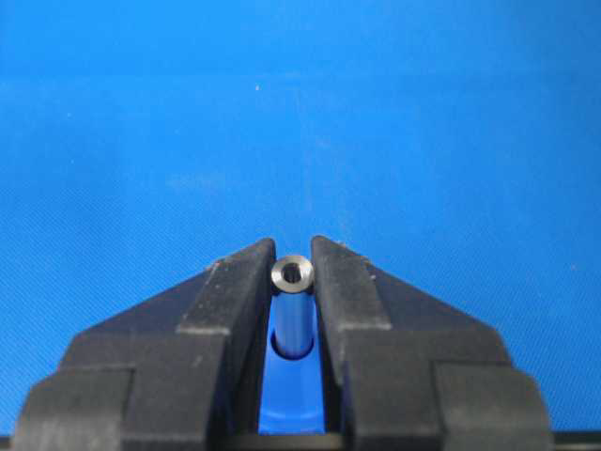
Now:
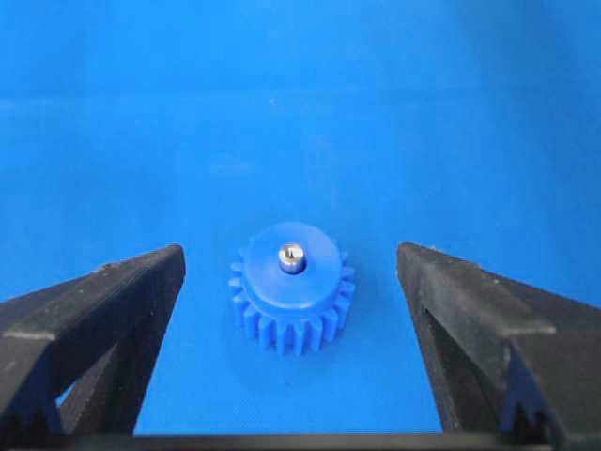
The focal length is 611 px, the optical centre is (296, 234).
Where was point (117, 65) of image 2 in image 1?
[51, 38]
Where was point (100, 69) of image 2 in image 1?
[27, 43]
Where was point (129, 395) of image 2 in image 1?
on the gripper
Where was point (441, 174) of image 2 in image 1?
[486, 192]
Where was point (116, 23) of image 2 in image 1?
out of view
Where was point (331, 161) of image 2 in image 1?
[339, 172]
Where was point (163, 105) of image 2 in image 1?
[111, 93]
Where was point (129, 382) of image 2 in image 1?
on the gripper
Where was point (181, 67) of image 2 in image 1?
[137, 42]
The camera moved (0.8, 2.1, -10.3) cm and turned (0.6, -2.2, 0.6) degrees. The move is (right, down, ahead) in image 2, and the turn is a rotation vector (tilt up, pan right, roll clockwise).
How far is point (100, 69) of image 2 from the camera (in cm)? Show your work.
Match in image 1: (27, 43)
Lens distortion: small
Without the rotation = (27, 43) rotated by (-0.6, 2.2, -0.6) degrees = (53, 56)
Disparity in x = 53 - 100 = -47 px
Pixels from centre = 53 - 296 = -243 px
Depth = (focal length * move right - pixels from centre * move ahead) / disparity = (611 * 0.8 - (-243) * (-10.3)) / (-47) = (488.8 - 2502.9) / (-47) = -2014.1 / (-47) = 42.9 cm
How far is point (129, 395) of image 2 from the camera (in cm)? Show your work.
Match in image 1: it moves with the camera, so can't triangulate
Depth ≈ 12.8 cm
